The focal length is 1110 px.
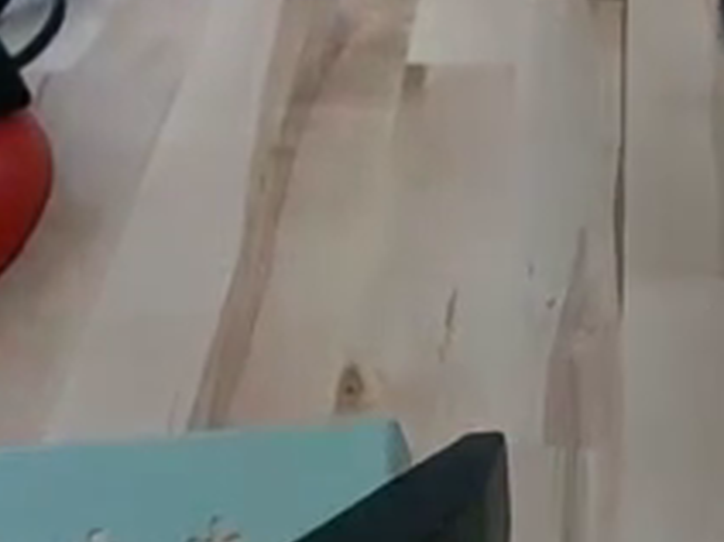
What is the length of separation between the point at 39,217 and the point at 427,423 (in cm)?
17.2

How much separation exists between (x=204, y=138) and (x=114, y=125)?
0.124ft

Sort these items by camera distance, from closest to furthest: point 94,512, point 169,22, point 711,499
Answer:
1. point 94,512
2. point 711,499
3. point 169,22

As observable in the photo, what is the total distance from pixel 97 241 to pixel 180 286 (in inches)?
1.60

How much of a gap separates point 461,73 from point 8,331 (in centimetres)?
18.5

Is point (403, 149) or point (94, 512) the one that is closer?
point (94, 512)

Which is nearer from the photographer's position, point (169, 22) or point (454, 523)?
point (454, 523)

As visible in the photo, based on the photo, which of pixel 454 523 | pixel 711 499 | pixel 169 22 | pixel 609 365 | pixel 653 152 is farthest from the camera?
pixel 169 22

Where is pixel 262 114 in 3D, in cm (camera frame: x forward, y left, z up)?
(44.7, 3.5, 6.0)

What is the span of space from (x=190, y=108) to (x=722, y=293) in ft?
0.725

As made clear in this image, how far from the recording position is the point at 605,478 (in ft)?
1.032

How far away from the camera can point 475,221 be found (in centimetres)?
39.1

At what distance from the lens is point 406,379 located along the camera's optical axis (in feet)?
1.157

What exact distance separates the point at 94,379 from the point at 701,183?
0.690 feet

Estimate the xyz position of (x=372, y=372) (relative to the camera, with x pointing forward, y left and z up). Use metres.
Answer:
(0.358, -0.005, -0.032)

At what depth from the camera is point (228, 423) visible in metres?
0.356

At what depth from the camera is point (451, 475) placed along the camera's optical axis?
0.093 meters

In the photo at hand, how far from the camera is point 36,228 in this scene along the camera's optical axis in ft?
1.407

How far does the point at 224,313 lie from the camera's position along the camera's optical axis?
38.6 centimetres

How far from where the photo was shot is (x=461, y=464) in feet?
0.317

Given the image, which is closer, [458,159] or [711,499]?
[711,499]

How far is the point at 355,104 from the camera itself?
1.449 feet

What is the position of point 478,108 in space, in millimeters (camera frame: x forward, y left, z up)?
(428, -45, 62)
